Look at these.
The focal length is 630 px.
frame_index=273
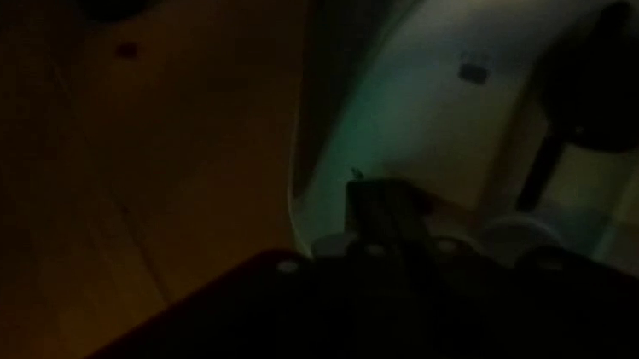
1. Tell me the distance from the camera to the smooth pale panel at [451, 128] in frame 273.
The smooth pale panel at [451, 128] in frame 273 has a depth from the camera of 15 cm.
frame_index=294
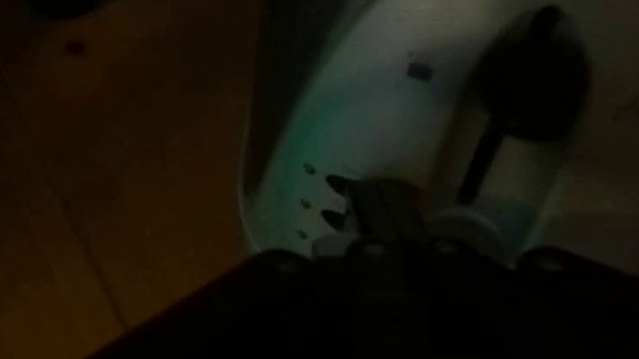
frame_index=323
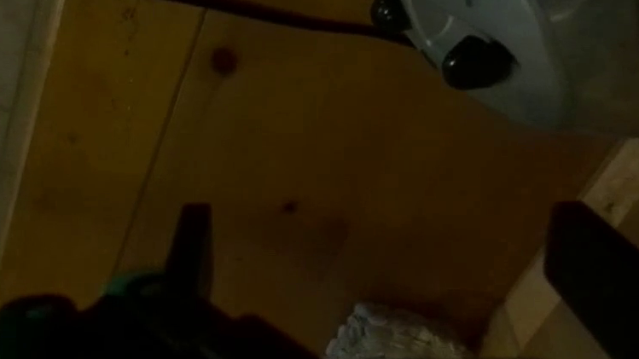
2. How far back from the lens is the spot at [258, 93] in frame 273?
The range from the camera to the spot at [258, 93] in frame 273 is 34 cm.
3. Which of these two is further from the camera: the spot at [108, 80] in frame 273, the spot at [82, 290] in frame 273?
Seen from the camera, of the spot at [108, 80] in frame 273 and the spot at [82, 290] in frame 273 the further one is the spot at [108, 80] in frame 273.
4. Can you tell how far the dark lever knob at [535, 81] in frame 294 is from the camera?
The dark lever knob at [535, 81] in frame 294 lies at roughly 15 cm from the camera.
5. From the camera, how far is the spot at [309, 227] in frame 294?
The spot at [309, 227] in frame 294 lies at roughly 20 cm from the camera.
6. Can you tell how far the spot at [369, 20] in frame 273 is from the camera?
The distance between the lens and the spot at [369, 20] in frame 273 is 16 cm.
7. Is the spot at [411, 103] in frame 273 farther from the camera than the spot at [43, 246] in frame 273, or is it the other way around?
Checking the spot at [411, 103] in frame 273 against the spot at [43, 246] in frame 273, the farther from the camera turns out to be the spot at [43, 246] in frame 273.
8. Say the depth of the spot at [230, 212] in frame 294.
The estimated depth of the spot at [230, 212] in frame 294 from the camera is 30 cm.
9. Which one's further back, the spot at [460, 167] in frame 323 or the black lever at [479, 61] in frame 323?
Out of the spot at [460, 167] in frame 323 and the black lever at [479, 61] in frame 323, the one further from the camera is the spot at [460, 167] in frame 323.
